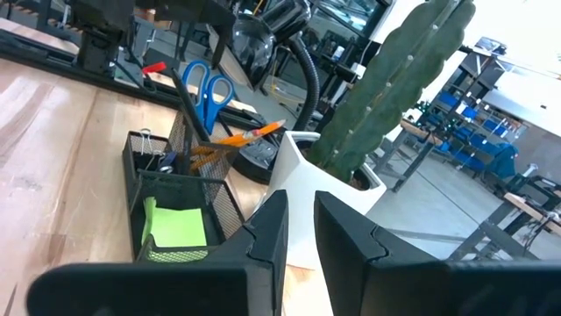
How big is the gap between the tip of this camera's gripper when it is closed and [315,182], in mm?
204

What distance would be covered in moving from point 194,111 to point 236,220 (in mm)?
145

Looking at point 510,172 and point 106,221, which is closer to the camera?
point 106,221

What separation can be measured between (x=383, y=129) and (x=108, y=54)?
48.4 cm

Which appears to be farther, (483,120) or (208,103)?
(483,120)

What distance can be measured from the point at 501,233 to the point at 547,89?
3169mm

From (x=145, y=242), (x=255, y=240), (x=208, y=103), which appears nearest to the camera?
(x=255, y=240)

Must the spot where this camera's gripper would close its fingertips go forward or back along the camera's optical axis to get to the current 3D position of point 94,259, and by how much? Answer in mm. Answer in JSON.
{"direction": "forward", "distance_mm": 142}

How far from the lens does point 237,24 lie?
1.393 feet

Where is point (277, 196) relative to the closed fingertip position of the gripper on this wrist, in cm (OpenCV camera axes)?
(-1.1, -0.5, -1.1)

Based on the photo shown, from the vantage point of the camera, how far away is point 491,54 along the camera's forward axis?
441.8 cm

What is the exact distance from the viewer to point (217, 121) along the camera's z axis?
24.48 inches

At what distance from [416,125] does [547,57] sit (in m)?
2.672

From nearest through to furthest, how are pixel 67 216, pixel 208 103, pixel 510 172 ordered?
pixel 67 216, pixel 208 103, pixel 510 172

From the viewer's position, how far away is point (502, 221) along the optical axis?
98.88 inches

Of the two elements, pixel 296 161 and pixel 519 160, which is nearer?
pixel 296 161

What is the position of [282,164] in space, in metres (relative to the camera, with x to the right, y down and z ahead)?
(0.005, 0.011, 0.352)

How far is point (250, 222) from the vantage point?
7.7 centimetres

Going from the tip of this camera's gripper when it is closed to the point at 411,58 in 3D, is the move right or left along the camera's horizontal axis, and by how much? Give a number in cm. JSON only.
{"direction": "right", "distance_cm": 12.1}

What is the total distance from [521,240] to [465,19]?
3070mm

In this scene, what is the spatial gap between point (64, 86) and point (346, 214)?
0.543 metres

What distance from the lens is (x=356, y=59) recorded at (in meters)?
4.215

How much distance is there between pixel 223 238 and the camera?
0.339 m

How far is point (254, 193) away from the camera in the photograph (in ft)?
1.525

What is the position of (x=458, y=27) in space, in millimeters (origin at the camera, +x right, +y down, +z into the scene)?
(172, -122, 269)

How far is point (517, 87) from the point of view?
431.5cm

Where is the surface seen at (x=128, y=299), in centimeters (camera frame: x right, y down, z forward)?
(-1.8, 1.7, 3.4)
